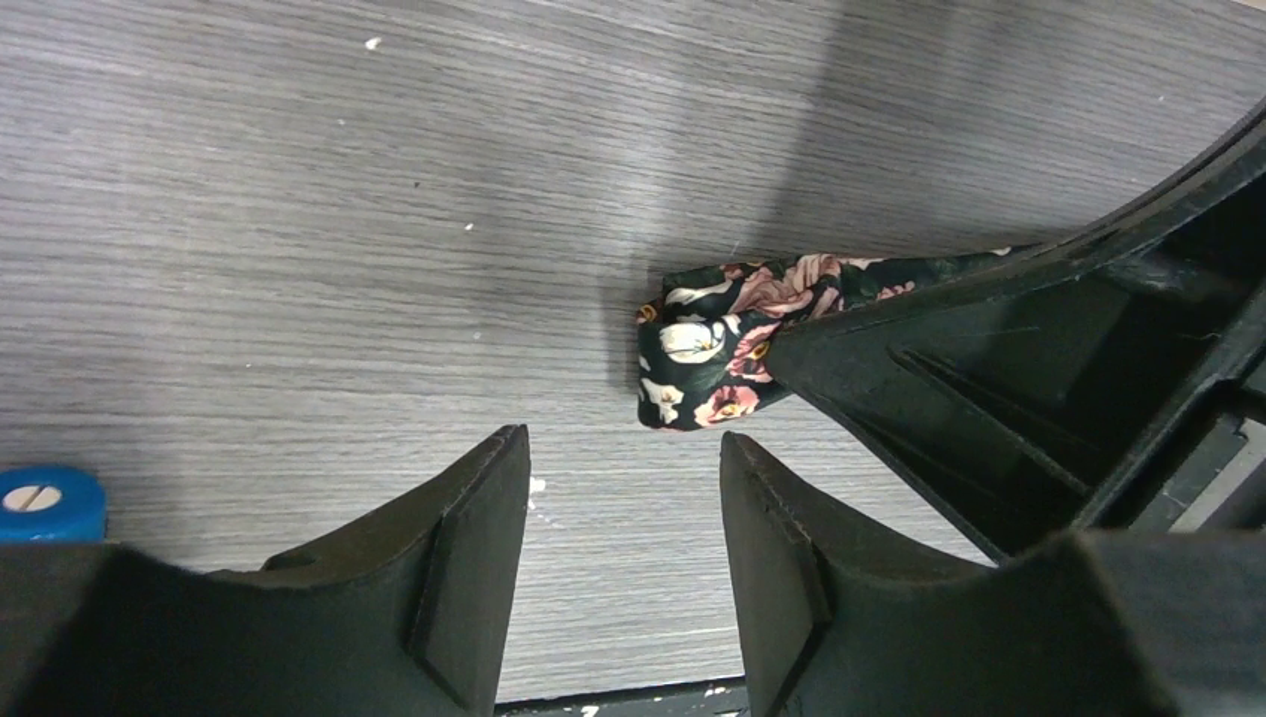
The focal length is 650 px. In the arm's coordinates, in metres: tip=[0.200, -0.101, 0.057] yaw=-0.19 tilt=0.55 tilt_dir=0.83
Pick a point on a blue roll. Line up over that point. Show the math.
Blue roll: at (50, 493)
Going straight down, the gripper lands at: (577, 363)
Offset right in the image ≈ -0.131 m
Offset up in the image ≈ -0.014 m
Image right, in the arm's axes = (cos(yaw), sin(yaw)) = (cos(-0.19), sin(-0.19)) = (0.982, -0.189)
Image up, in the arm's axes = (-sin(yaw), cos(yaw)) = (0.189, 0.982)
Move = offset right · image right + offset up · image up = -0.131 · (0.982, -0.189) + (-0.014) · (0.189, 0.982) = (-0.131, 0.011) m
New position = tip + move = (0.200, -0.101) + (-0.131, 0.011) = (0.069, -0.090) m
Length of the move = √((-0.131)² + 0.011²) = 0.131 m
Lined up before the move (within 0.02 m)? 0.131 ≥ 0.02, so no
